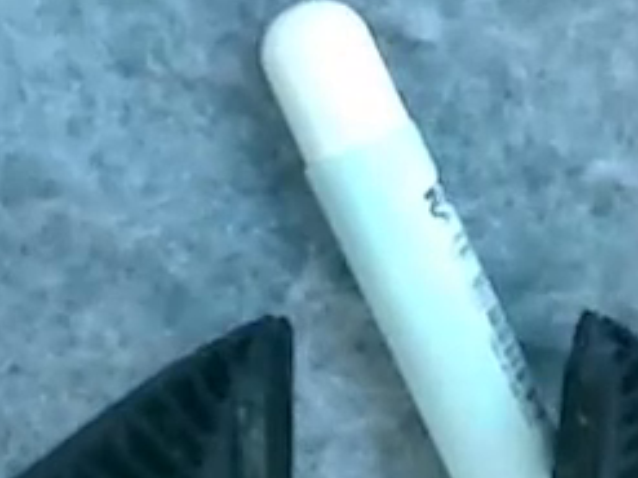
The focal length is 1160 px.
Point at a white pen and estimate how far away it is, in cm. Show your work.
Pixel: (386, 192)
Edge pixels: (404, 382), (515, 338)
Apparent span = sqrt((515 - 404)^2 + (382 - 338)^2) = 119 px
True span: about 1.2 cm
Distance = focal length * true span / apparent span = 1160 * 1.2 / 119 = 11.7 cm
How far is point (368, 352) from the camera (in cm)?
12.4
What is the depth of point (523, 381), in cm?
11.8
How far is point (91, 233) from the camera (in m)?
0.121
